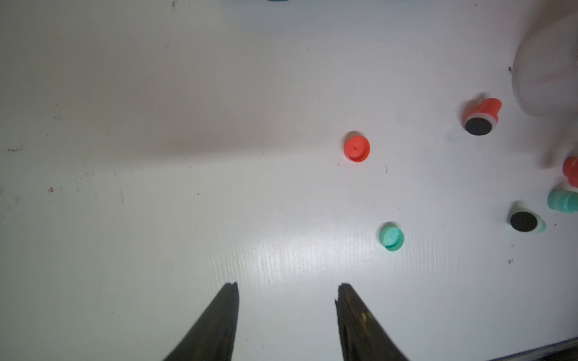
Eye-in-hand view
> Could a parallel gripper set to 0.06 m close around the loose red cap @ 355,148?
Yep.
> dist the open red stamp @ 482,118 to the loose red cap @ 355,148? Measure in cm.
13.7
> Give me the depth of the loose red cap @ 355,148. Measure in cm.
21.6
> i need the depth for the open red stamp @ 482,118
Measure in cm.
21.3
